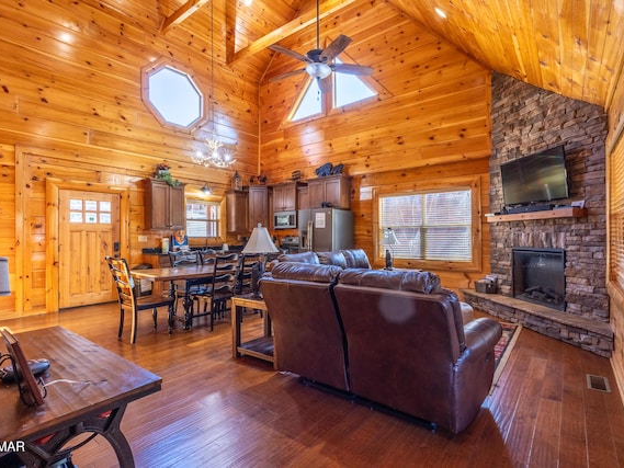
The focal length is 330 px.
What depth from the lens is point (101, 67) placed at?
6.03 metres

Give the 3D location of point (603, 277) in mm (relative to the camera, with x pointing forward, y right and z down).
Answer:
(3524, 3266, 491)

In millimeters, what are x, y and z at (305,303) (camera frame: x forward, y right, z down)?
(2421, -43, 509)

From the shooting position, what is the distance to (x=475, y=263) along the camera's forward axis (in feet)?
17.9

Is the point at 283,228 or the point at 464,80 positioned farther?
the point at 283,228

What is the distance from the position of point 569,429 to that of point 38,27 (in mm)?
8215

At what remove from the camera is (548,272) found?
4.29 metres

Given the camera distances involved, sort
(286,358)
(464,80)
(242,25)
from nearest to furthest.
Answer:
(286,358) < (464,80) < (242,25)

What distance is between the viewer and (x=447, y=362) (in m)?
1.85

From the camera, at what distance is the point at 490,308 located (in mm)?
4820

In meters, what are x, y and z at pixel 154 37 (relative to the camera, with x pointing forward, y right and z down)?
(6.66, -3.11, -3.88)

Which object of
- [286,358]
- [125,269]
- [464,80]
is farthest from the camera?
[464,80]

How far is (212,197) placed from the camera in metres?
7.81

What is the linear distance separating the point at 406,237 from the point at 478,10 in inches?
148

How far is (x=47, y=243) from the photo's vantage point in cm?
562

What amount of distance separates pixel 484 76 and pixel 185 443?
6.15 m

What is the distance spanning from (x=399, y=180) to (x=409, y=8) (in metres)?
2.86

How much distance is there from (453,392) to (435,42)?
594cm

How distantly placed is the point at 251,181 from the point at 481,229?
216 inches

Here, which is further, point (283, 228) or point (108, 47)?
point (283, 228)

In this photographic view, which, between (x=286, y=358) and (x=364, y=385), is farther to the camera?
(x=286, y=358)

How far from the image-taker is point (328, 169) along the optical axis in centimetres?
707

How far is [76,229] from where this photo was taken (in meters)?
5.92
